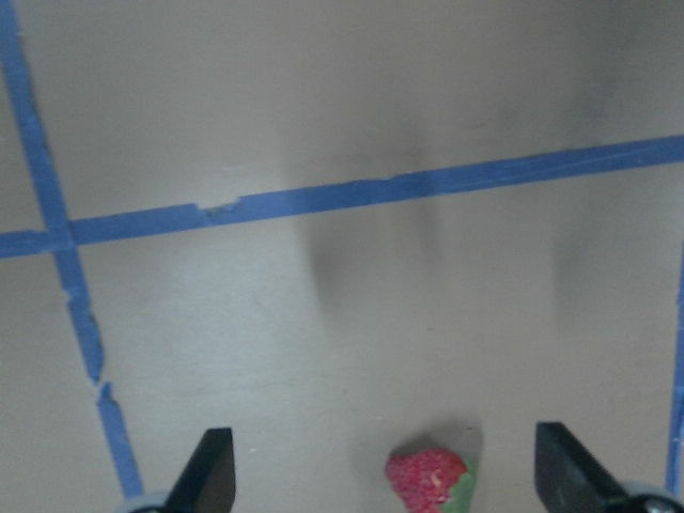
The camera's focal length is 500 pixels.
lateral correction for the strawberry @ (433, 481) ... right
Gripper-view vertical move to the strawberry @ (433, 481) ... down
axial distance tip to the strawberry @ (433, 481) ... 3 centimeters
